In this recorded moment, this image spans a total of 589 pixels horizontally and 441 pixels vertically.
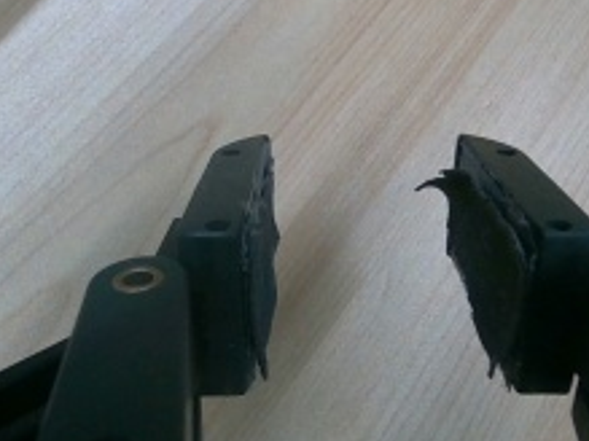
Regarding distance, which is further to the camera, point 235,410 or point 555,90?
point 555,90

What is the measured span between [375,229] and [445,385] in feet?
0.131

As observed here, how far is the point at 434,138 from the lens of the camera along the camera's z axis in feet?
0.480

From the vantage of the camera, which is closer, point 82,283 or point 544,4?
point 82,283

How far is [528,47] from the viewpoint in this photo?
154mm

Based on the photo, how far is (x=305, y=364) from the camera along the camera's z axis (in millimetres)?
133

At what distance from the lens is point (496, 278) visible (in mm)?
84

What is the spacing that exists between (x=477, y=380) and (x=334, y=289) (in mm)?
40

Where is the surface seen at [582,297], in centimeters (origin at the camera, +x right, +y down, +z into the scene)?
(3.7, 1.0, 7.4)

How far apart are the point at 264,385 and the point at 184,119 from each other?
64mm

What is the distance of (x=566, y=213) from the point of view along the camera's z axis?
0.247 ft

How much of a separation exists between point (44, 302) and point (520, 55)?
0.436 ft

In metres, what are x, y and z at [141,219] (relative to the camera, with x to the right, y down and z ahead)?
(-0.034, 0.000, 0.133)

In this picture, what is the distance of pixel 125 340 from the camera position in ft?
0.208

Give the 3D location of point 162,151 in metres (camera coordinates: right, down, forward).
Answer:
(-0.030, -0.016, 0.136)

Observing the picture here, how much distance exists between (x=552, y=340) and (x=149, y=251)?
0.087m

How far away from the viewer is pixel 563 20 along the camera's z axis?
0.157m

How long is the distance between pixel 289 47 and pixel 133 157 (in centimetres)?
4.7

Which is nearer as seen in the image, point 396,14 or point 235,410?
point 235,410

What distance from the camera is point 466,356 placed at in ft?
0.453

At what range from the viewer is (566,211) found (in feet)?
0.249
